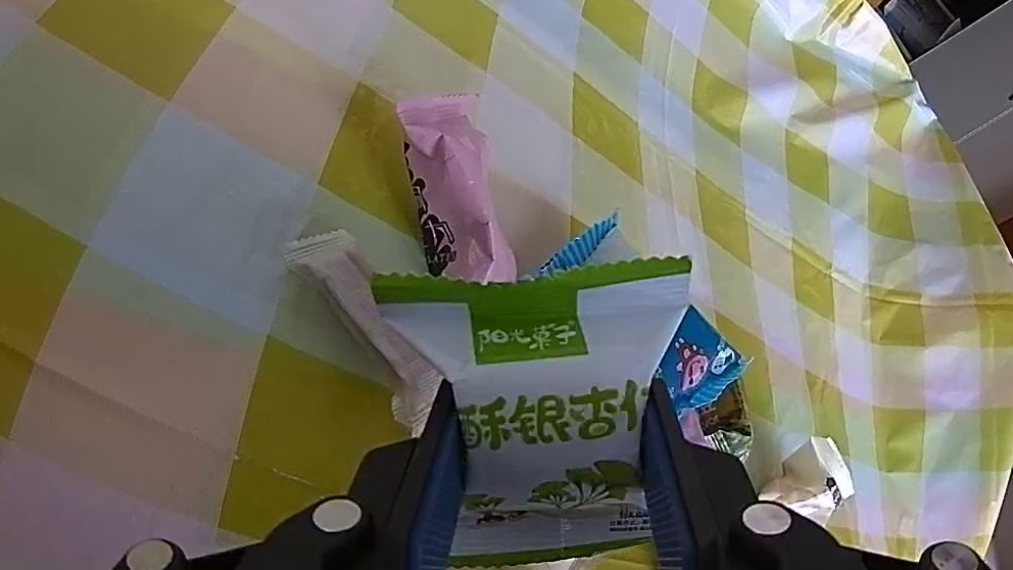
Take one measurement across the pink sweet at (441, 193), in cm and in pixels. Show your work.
True span ≈ 2.5 cm
Endpoints: (416, 199), (488, 183)
Apparent span = √((488 - 416)² + (199 - 183)²) = 74 px
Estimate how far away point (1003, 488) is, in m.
0.412
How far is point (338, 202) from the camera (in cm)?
19.9
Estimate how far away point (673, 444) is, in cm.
9.3
